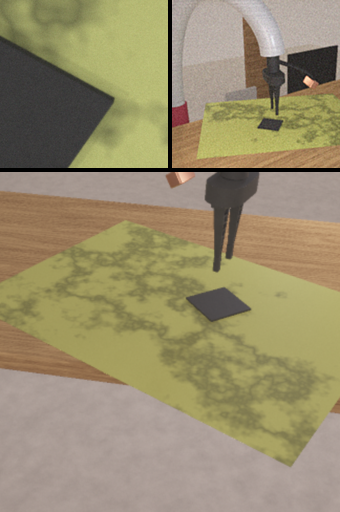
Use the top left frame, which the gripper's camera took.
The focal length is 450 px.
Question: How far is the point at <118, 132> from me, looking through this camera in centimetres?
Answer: I'd say 18.9 cm.

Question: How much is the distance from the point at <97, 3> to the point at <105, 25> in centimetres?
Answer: Just about 0.9 cm.

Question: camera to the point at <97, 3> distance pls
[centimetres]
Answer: 16.2 cm, roughly.

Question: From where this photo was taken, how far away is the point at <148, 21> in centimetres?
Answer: Close to 16.2 cm.

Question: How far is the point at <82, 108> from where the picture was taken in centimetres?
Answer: Depth: 18.1 cm.

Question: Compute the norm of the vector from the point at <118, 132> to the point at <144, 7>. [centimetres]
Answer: Roughly 5.7 cm in a straight line.

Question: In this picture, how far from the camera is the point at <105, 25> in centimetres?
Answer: Maybe 16.6 cm.

